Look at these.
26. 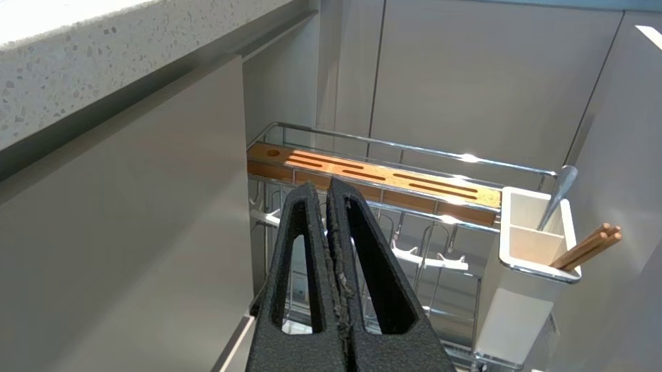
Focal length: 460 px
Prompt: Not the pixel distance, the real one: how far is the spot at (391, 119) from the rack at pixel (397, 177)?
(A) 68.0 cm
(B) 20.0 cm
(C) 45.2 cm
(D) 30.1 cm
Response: (B)

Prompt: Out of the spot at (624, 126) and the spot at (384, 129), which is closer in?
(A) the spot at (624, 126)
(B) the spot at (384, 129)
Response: (A)

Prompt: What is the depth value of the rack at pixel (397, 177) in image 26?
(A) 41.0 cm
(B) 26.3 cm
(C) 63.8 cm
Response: (C)

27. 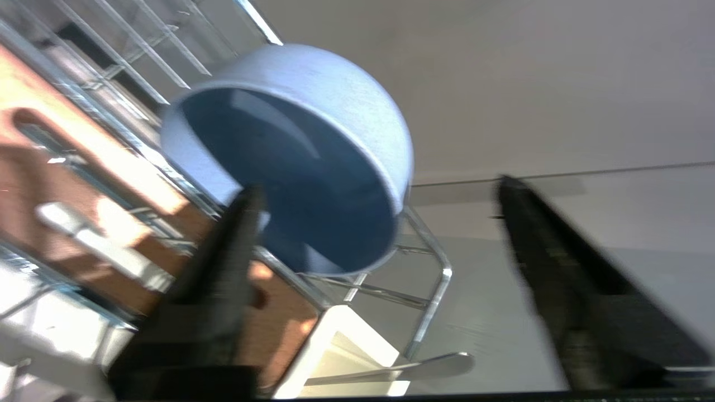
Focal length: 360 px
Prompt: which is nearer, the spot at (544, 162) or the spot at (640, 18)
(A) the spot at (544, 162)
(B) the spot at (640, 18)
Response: (B)

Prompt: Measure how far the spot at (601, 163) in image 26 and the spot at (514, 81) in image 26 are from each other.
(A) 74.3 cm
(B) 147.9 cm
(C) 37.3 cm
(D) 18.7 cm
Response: (D)

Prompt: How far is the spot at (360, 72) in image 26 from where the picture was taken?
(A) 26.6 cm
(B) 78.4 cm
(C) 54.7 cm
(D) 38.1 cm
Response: (B)

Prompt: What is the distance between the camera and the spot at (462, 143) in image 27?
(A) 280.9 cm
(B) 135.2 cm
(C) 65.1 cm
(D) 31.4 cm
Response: (D)

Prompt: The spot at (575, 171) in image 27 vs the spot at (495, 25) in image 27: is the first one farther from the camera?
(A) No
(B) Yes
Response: (B)

